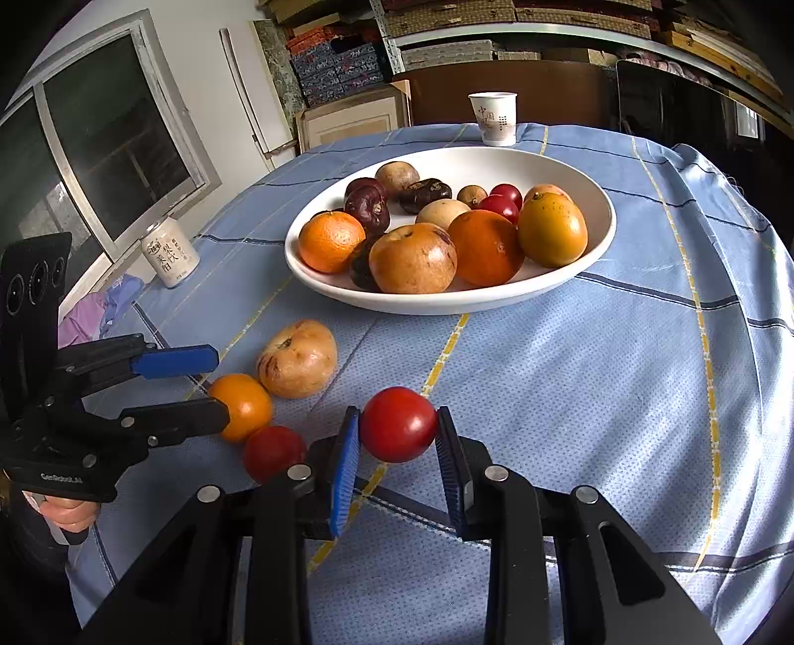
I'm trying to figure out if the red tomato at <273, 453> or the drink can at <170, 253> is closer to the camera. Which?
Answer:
the red tomato
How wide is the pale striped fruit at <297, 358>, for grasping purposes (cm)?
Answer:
4.6 cm
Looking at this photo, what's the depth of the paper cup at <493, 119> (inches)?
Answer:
13.5 in
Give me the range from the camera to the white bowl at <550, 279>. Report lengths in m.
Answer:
0.129 m
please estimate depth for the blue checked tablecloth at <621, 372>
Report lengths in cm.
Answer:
12.7 cm
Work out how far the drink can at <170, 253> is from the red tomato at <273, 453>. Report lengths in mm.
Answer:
342 mm
